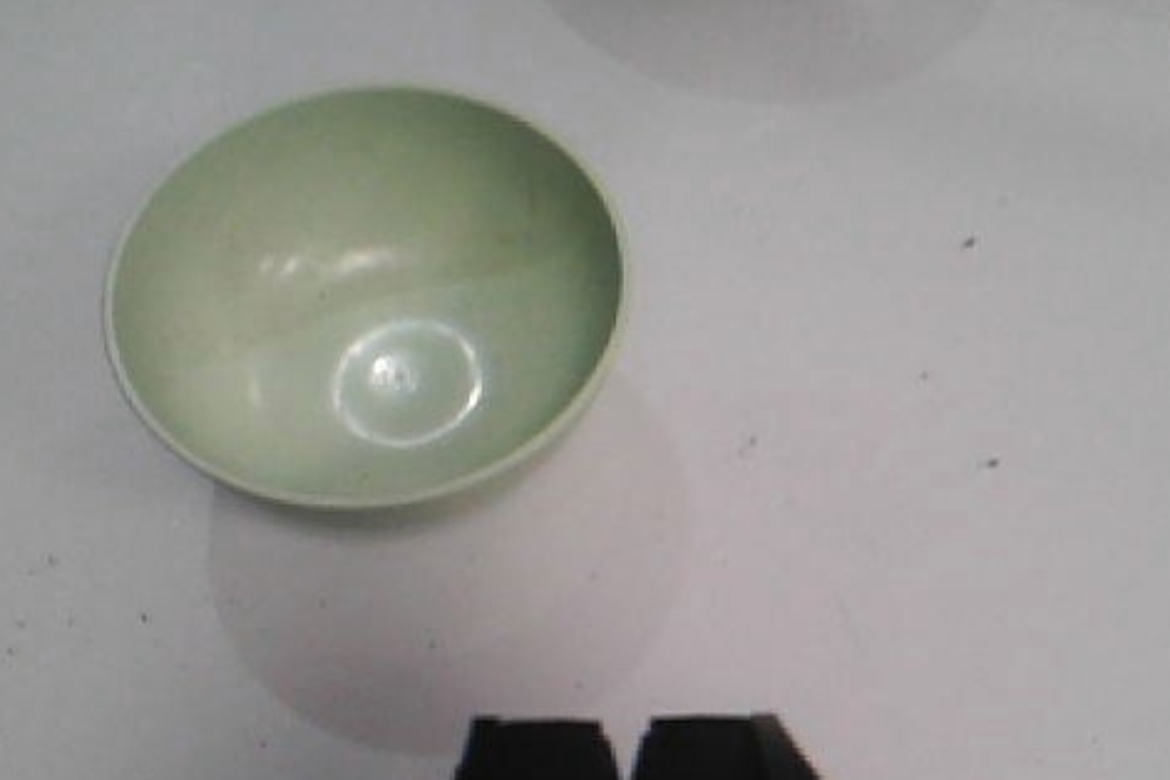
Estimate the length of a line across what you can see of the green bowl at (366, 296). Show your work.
Physical size ~ 13.4 cm
Edges: (108, 299), (619, 299)
Size in pixels = 619 - 108 = 511 px
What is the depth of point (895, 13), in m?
0.438
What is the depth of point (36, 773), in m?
0.315
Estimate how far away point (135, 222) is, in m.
0.330
